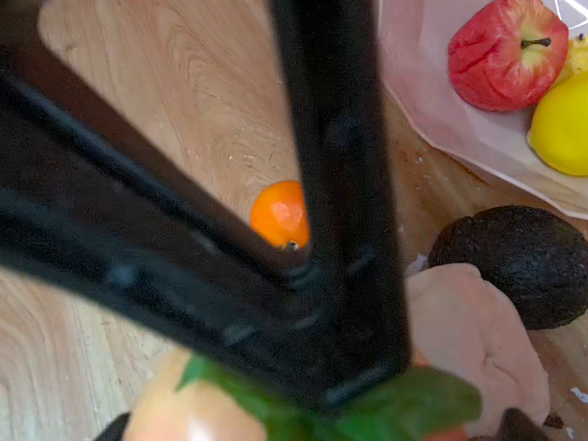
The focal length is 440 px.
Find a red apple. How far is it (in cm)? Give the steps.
Pixel: (510, 47)
Endpoints: (471, 18), (544, 92)
Apparent span = sqrt((544 - 471)^2 + (92 - 18)^2) = 104 px
Real span ≈ 6.8 cm
Distance from the camera = focal length * real span / apparent span = 440 * 6.8 / 104 = 28.8 cm
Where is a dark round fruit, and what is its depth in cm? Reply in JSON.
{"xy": [527, 251], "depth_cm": 21.0}
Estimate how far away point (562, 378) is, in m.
0.232
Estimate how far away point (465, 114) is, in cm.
33.0
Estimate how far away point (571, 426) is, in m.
0.220
